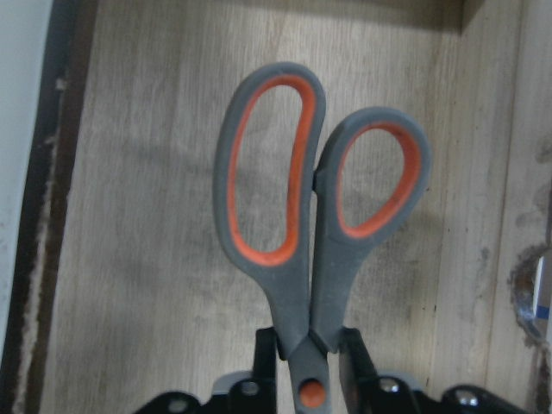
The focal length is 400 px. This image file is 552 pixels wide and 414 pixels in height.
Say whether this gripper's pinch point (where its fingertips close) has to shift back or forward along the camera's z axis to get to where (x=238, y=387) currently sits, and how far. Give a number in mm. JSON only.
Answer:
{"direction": "back", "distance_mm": 47}

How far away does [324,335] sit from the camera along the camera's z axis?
0.492 feet

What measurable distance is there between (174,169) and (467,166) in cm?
15.4

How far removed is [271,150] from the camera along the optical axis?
216 millimetres

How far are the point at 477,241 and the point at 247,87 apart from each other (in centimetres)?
13.9

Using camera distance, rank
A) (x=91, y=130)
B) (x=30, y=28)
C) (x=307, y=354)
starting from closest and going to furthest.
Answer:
(x=30, y=28) → (x=307, y=354) → (x=91, y=130)

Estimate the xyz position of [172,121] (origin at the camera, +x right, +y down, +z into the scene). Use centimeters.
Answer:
(-5.5, -4.6, 21.0)

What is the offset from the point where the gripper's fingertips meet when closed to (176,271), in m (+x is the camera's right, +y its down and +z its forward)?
(-0.066, -0.024, 0.055)

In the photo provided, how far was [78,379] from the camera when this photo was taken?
215 mm

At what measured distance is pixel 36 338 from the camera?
13.6 centimetres

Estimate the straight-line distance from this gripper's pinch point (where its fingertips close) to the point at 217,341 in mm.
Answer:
76

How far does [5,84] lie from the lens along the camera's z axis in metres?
0.117

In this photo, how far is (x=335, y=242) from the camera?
14.3 centimetres

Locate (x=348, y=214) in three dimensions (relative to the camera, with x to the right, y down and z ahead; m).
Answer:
(0.039, 0.003, 0.222)

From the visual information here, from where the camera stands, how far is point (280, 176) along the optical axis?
0.712 ft

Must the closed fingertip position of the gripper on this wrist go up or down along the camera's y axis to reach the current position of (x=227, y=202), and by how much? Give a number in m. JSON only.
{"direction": "up", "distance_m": 0.060}

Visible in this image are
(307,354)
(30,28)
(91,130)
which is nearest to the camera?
(30,28)

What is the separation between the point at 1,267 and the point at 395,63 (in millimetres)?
203

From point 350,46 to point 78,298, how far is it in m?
0.199

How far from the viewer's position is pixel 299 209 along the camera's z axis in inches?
5.45

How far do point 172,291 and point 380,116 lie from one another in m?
0.142

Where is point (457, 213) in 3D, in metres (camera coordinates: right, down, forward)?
(0.097, 0.003, 0.215)

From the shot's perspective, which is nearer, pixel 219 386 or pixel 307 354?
pixel 219 386

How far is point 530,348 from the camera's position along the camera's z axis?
0.170 metres

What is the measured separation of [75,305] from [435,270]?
19.9 centimetres

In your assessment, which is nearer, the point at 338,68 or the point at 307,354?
the point at 307,354

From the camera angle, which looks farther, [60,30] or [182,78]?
[182,78]
